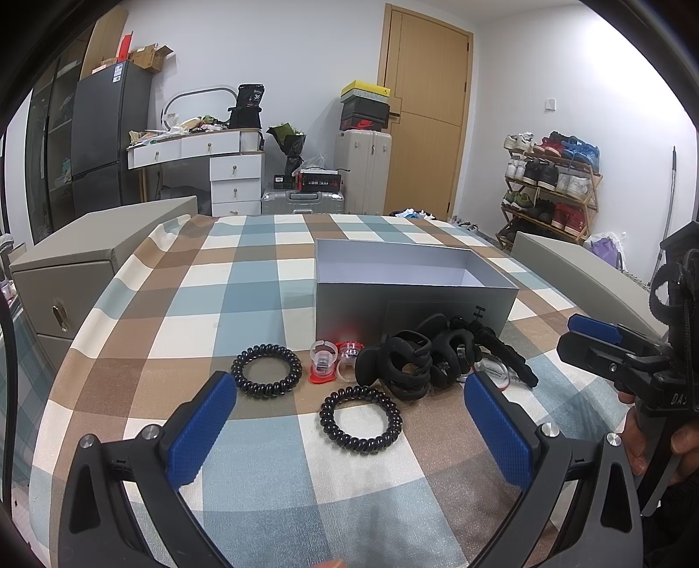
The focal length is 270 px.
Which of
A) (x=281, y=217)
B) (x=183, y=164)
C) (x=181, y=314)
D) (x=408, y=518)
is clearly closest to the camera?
(x=408, y=518)

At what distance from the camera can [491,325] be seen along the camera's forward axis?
9.46 inches

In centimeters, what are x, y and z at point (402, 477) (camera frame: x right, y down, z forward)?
(3.0, 10.4, 12.9)

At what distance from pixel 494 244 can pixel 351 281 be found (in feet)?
6.267

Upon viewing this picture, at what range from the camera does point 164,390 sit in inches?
6.22

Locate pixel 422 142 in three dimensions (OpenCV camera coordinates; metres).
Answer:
(0.634, -1.370, 2.011)

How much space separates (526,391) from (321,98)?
2.225 meters

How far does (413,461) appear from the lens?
0.139 m

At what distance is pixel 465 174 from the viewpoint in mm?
2198

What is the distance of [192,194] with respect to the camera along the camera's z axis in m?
1.666

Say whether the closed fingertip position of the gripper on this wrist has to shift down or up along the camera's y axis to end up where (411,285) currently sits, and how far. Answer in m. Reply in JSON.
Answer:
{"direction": "up", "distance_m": 0.044}

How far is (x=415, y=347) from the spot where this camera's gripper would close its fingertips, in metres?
0.070

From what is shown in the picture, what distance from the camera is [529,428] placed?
62 millimetres

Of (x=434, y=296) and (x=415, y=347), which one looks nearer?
(x=415, y=347)

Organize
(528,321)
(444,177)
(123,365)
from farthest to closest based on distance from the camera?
(444,177)
(528,321)
(123,365)

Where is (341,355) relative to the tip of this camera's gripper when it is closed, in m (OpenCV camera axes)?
(-0.006, 0.007, 0.067)

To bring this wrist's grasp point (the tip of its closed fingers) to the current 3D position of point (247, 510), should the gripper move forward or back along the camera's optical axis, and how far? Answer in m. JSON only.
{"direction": "back", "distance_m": 0.029}

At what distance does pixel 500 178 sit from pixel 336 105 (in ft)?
4.726

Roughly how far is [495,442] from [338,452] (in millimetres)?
99

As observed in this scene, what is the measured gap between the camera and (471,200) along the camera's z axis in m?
2.187

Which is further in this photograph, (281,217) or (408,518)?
(281,217)

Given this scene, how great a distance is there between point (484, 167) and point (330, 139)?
53.01 inches

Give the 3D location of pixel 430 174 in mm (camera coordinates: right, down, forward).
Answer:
(738, -1133, 2184)

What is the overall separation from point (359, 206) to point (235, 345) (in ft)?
5.315

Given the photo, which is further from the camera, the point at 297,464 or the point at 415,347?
the point at 415,347

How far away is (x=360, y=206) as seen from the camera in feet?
5.547

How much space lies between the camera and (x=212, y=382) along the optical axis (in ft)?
0.295
